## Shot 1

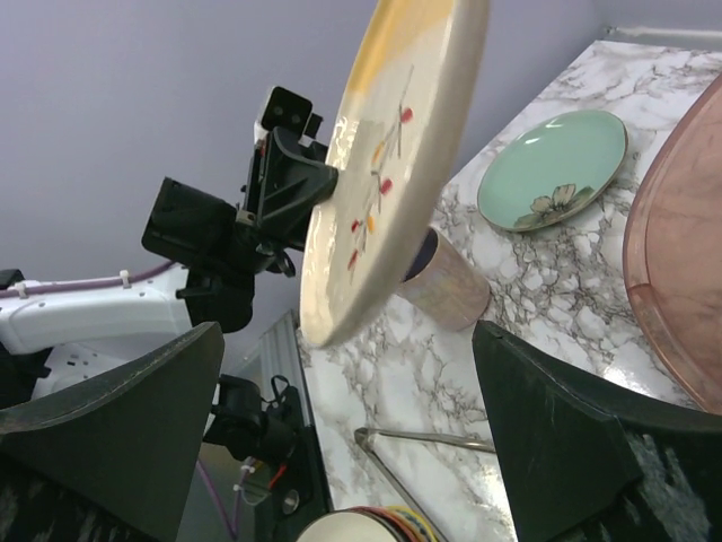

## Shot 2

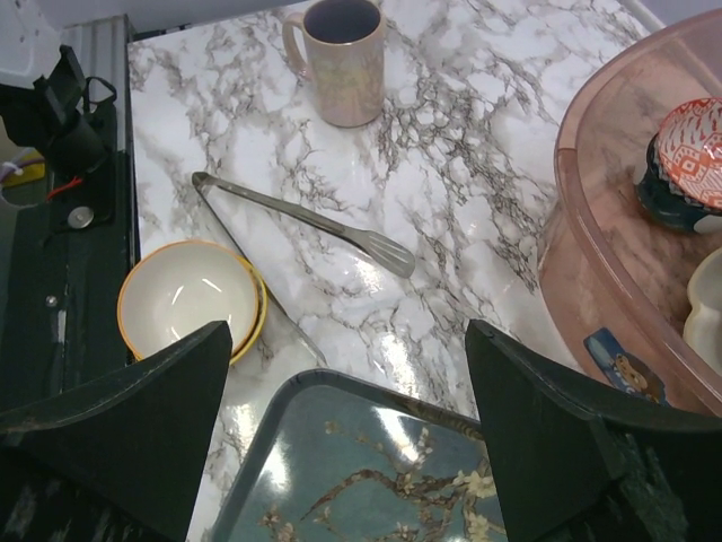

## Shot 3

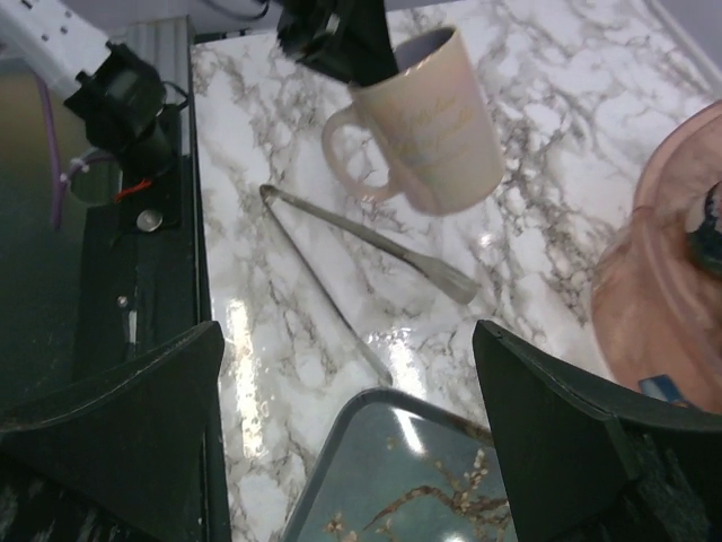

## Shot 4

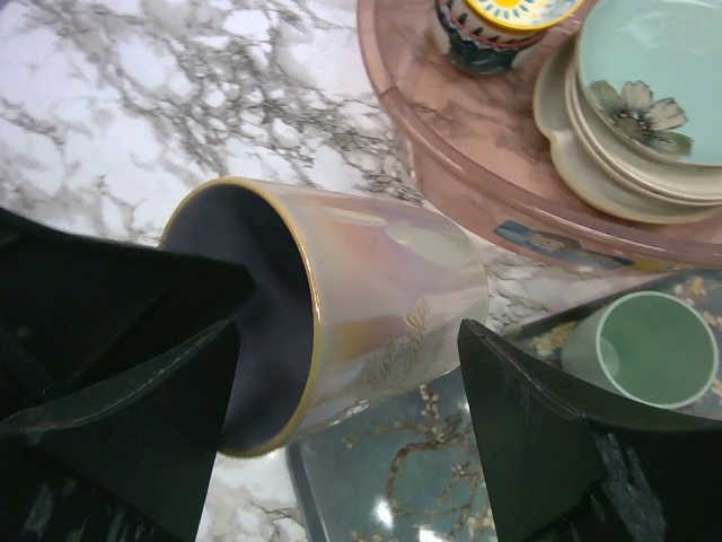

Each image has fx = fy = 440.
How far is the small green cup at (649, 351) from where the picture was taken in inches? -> About 13.2 inches
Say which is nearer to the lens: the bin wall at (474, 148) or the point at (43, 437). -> The point at (43, 437)
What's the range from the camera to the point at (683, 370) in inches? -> About 11.8 inches
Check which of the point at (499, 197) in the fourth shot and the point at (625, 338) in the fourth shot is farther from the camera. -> The point at (625, 338) in the fourth shot
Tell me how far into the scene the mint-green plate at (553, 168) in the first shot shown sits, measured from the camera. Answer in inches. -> About 23.7 inches
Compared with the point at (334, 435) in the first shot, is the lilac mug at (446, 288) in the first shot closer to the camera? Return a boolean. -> True
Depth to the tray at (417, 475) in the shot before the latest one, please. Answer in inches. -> About 15.5 inches
